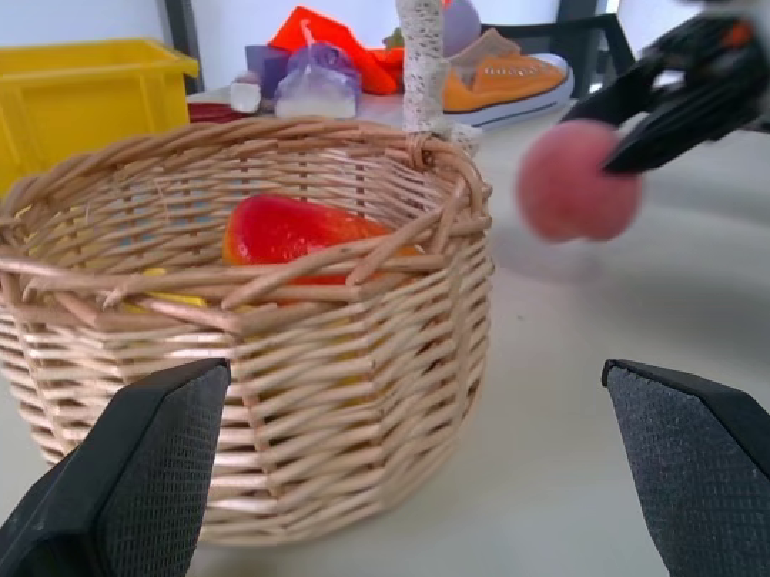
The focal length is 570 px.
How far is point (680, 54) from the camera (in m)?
0.278
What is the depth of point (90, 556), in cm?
5.8
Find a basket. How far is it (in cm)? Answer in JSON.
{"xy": [270, 381], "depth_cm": 15.8}
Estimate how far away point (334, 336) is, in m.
0.160
